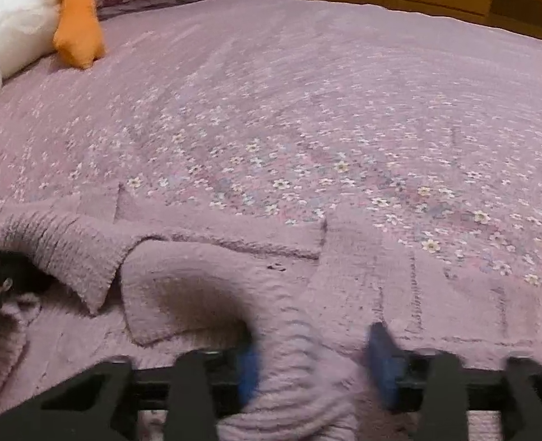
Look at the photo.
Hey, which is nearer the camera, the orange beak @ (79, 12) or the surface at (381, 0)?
That's the orange beak @ (79, 12).

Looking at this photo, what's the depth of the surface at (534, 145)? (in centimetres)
It's roughly 36.1 cm from the lens.

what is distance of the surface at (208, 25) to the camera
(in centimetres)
The camera is 78.6 cm from the surface at (208, 25).

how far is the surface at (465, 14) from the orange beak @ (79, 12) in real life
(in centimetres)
Roughly 186.0 cm.

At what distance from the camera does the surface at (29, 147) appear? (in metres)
0.364 m or so.

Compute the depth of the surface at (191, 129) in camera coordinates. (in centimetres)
It's 37.2 cm away.

